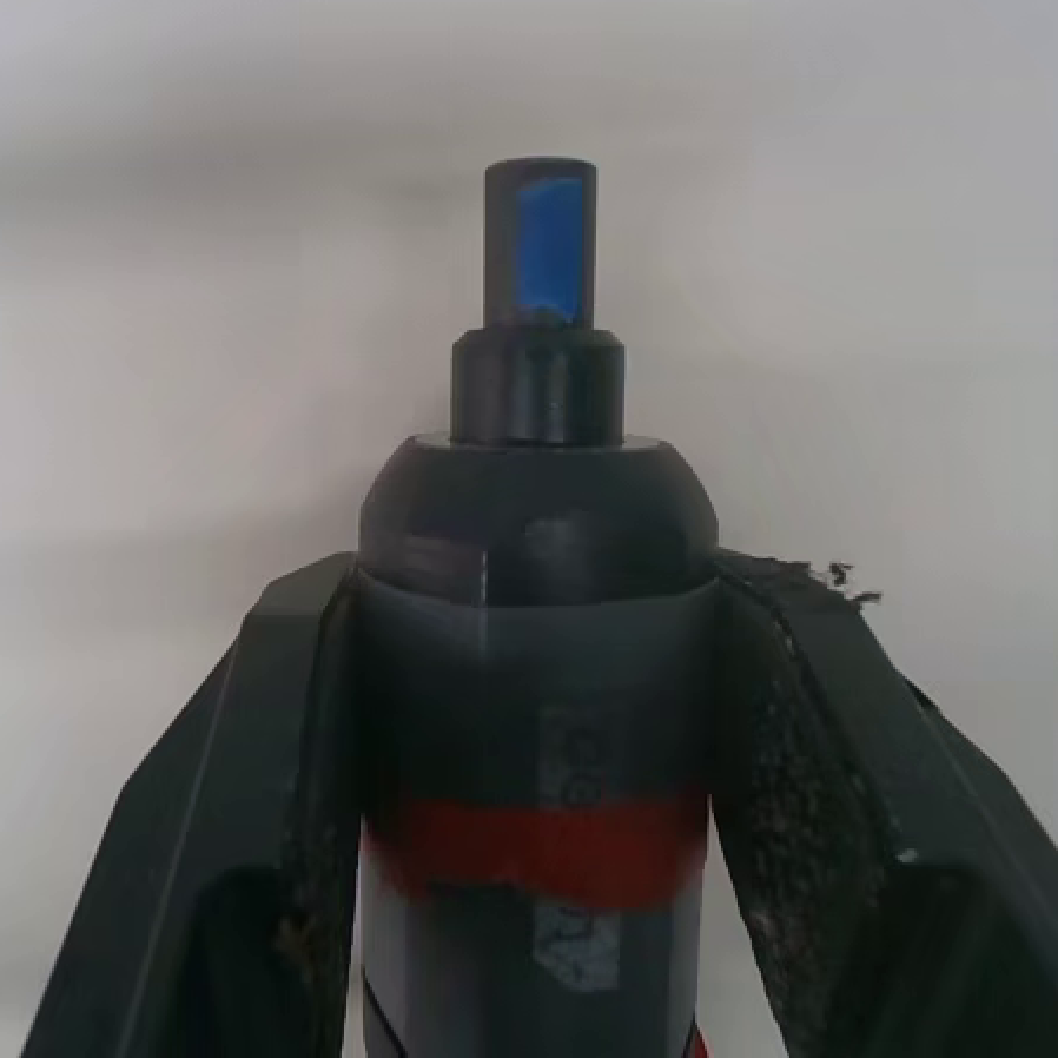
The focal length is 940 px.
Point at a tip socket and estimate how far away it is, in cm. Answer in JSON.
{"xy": [538, 258], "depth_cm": 8.2}
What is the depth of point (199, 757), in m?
0.067
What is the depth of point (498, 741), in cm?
7.8
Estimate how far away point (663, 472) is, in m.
0.081
